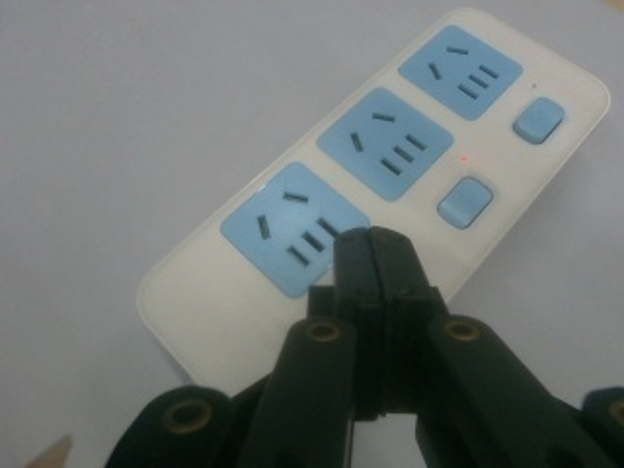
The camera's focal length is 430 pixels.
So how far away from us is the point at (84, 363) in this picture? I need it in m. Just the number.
0.146

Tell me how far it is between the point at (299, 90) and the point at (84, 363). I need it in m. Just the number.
0.136

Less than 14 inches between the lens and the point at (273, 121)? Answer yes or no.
yes

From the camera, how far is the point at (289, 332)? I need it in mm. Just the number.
74

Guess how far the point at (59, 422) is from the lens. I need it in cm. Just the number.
13.9

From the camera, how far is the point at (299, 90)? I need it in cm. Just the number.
18.8

